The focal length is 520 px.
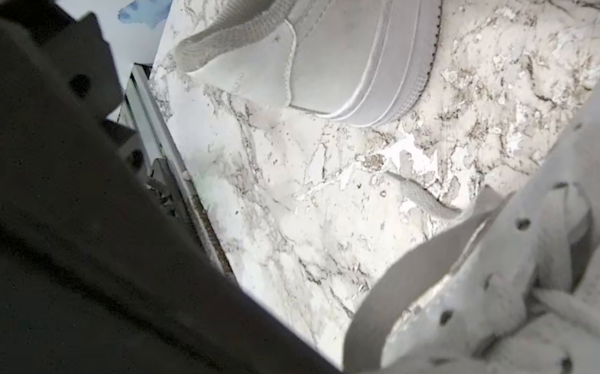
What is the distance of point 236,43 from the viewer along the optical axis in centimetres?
22.2

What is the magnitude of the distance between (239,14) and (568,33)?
0.503 ft

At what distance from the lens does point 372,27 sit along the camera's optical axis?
0.238m

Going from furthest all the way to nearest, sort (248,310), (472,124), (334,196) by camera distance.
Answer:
1. (334,196)
2. (472,124)
3. (248,310)

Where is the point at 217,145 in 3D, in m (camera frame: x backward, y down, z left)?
(-0.496, -0.037, 0.067)

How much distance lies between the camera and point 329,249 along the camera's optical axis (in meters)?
0.331

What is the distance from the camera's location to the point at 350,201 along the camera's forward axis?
1.034ft

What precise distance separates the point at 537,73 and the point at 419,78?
0.068 m

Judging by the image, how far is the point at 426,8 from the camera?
0.250 metres

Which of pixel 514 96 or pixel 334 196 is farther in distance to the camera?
pixel 334 196

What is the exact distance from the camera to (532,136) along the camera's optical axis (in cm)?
20.5

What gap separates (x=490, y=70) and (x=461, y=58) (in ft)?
0.070

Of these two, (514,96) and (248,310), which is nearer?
(248,310)

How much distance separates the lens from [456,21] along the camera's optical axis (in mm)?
247

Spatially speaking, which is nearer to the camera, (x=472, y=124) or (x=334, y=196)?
(x=472, y=124)

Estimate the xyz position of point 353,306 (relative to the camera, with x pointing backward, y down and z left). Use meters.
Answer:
(-0.305, 0.062, -0.034)

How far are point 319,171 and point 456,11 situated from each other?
0.139 metres

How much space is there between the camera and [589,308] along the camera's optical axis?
9.5cm

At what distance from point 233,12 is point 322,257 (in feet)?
0.495

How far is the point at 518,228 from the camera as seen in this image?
10.5 cm

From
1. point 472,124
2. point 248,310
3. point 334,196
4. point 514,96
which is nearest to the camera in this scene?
point 248,310

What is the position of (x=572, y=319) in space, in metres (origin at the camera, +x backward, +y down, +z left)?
(-0.096, 0.025, -0.054)
